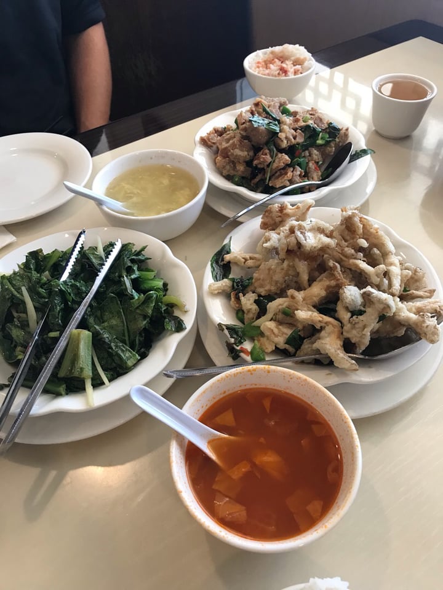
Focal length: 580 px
What distance is the spot at pixel (67, 440) from the camera at?
42 cm
Depth-wise, how much farther is the white plate seen at (292, 199) than the bowl of red soup seen at (268, 460)?
19 cm
How much more distant from the viewpoint is the spot at pixel (242, 296) than the white bowl seen at (301, 393)?
9 cm
The spot at pixel (420, 67) vs the serving spoon seen at (279, 361): how much deeper into the scene is the first?
40 cm
